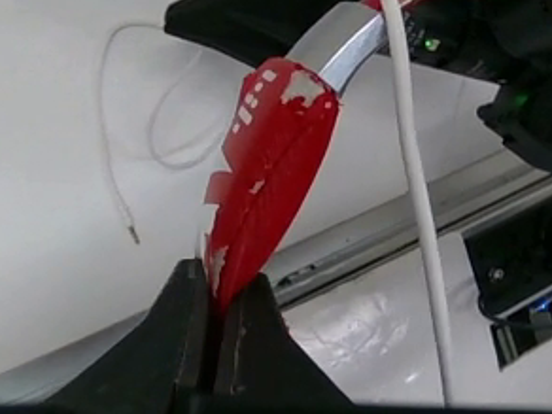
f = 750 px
<question>Taking depth into account, what's the distance between the spot at [465, 318] and the spot at [161, 89]? Measure in meters. Answer in a sentence.</question>
<answer>In the real scene, the spot at [465, 318] and the spot at [161, 89] are separated by 0.31m, point to point.</answer>
<question>The spot at [248, 157] vs the spot at [93, 290]: is the first one nearer the camera? Return a boolean.</question>
<answer>true</answer>
<question>I'd like the distance from the camera to the spot at [112, 271]. Measure in meters. Answer in a sentence.</question>
<answer>The spot at [112, 271] sits 0.51m from the camera.</answer>
